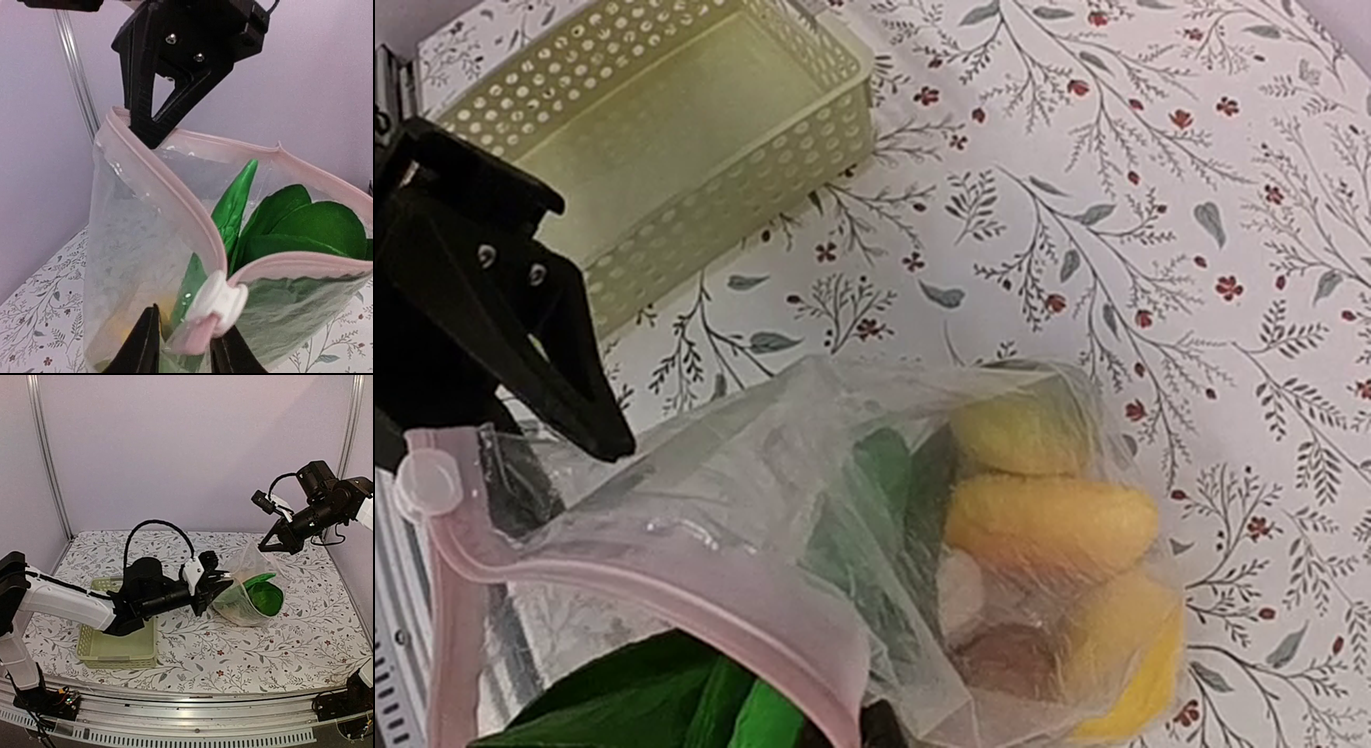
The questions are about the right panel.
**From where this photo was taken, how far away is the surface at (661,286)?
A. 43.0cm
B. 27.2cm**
A

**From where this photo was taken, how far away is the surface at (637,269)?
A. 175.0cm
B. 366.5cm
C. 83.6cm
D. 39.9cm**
D

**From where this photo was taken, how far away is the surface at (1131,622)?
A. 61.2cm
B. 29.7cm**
B

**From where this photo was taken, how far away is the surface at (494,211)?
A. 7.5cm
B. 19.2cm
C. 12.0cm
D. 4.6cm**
B

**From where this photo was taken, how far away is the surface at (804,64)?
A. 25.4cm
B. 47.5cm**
B

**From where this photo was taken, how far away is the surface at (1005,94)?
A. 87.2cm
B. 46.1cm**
B

